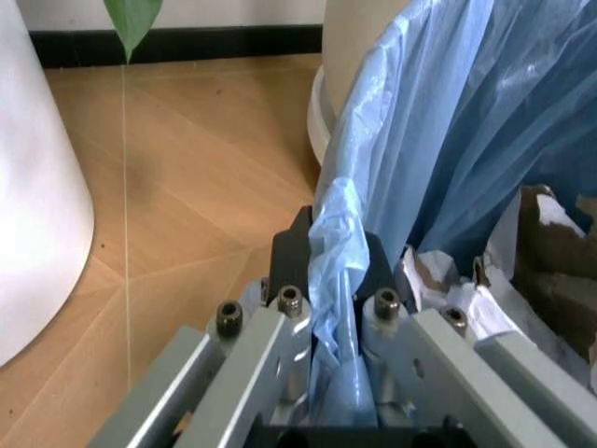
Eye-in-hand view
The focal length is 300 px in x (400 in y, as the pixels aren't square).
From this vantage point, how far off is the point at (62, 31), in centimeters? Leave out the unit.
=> 62.4
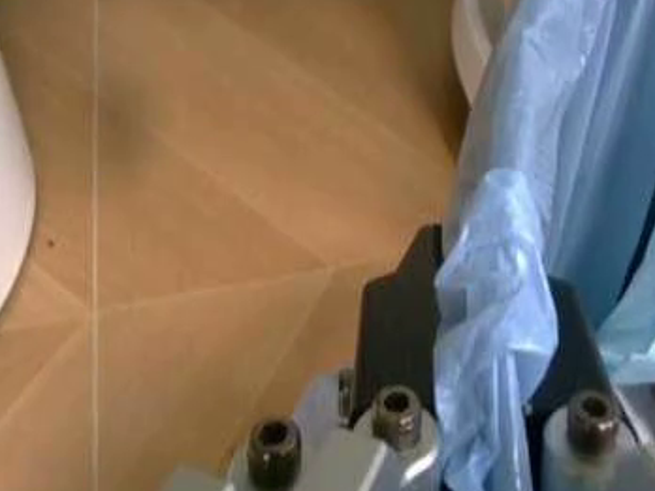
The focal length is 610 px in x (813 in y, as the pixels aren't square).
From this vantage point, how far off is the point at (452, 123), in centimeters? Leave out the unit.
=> 64.6
